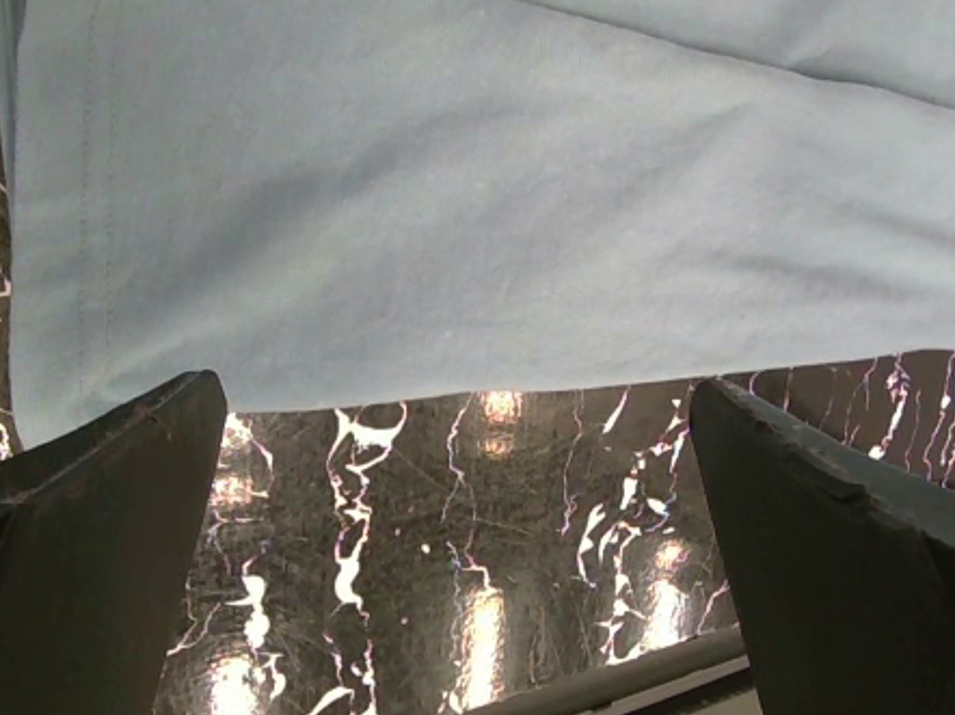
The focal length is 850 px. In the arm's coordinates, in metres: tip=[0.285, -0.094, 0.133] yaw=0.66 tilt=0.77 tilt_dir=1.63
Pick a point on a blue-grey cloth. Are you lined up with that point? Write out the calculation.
Blue-grey cloth: pixel (318, 176)
Where the gripper would land if lowered straight down: (269, 259)
Error right in the picture: about 0.016 m
Error up in the picture: about 0.024 m
Picture right, in the arm's axes = (cos(yaw), sin(yaw)) = (cos(0.66), sin(0.66)) = (0.790, 0.613)
Picture up, in the arm's axes = (-sin(yaw), cos(yaw)) = (-0.613, 0.790)
Move = error right * picture right + error up * picture up = 0.016 * (0.790, 0.613) + 0.024 * (-0.613, 0.790) = (-0.002, 0.029) m
Target = tip + move = (0.285, -0.094) + (-0.002, 0.029) = (0.283, -0.065) m
Distance to move = sqrt((-0.002)^2 + 0.029^2) = 0.029 m
Lined up (within 0.02 m)? 0.029 >= 0.02, so no
